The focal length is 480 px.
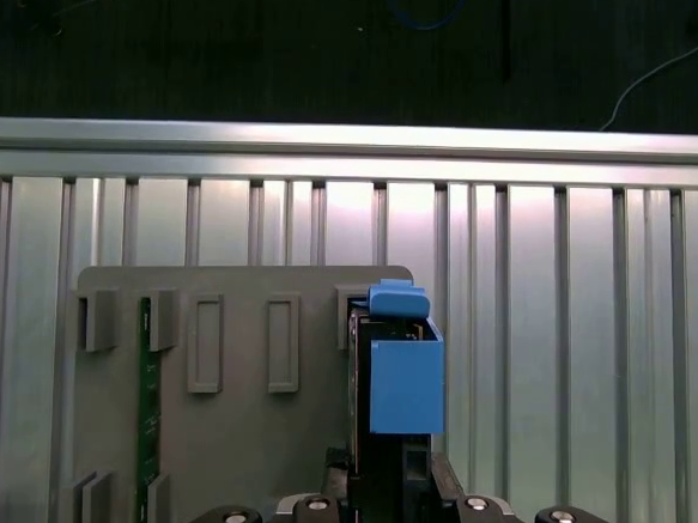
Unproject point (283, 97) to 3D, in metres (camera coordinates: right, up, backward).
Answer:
(-0.154, 0.386, -1.118)

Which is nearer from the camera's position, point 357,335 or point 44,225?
point 357,335

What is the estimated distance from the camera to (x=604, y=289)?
0.999 feet

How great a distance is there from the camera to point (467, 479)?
11.64 inches

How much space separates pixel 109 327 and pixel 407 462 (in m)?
0.216

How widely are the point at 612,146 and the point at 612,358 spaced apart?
13.9 centimetres

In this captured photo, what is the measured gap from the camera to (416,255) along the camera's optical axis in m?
0.303

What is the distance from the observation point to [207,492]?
28.2cm

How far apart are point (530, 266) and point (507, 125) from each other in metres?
0.926

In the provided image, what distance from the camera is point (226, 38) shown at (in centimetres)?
112.4

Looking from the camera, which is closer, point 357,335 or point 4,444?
point 357,335

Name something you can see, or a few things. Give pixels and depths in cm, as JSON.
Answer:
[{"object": "green memory stick", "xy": [147, 417], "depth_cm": 26.9}]

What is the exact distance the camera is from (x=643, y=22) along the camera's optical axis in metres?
1.154

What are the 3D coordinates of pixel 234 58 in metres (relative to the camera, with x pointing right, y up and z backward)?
(-0.271, 0.480, -1.122)

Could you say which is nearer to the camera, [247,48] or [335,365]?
[335,365]

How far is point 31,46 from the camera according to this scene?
3.671ft

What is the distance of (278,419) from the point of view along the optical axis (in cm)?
28.5

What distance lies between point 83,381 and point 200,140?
0.163 metres
